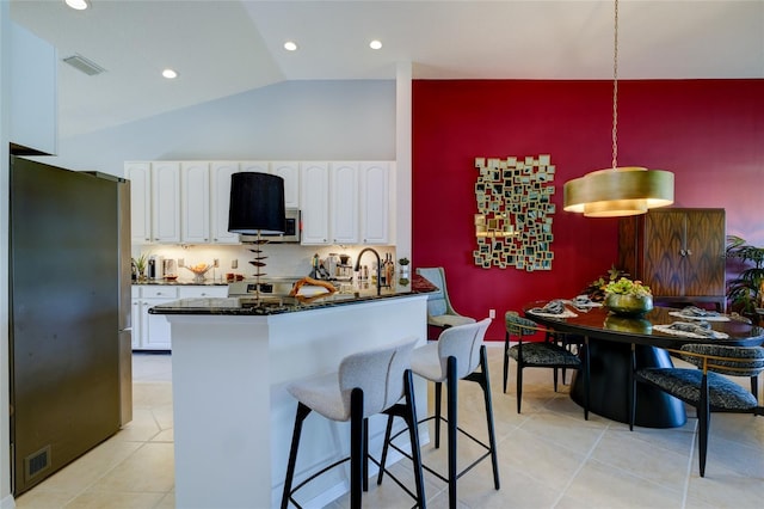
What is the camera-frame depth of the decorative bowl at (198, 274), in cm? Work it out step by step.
Edges: (185, 267), (212, 267)
Actual size across the view ≈ 34.9 cm
Size in the image = 212 − 185 = 27 px
Focal length ≈ 340 px
Depth = focal length × actual size ÷ size in the image = 340 × 34.9 ÷ 27 = 439.5 cm
